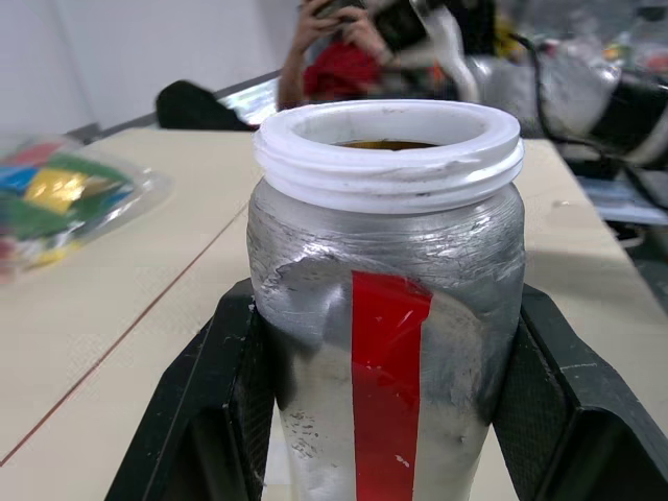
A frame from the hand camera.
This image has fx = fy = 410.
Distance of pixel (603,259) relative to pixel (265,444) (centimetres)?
I'd say 33.1 cm.
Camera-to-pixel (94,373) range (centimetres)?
About 25.0 cm.
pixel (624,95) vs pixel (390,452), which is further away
Probably pixel (624,95).
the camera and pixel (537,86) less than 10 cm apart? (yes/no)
no
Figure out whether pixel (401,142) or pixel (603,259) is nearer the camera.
Going with pixel (401,142).
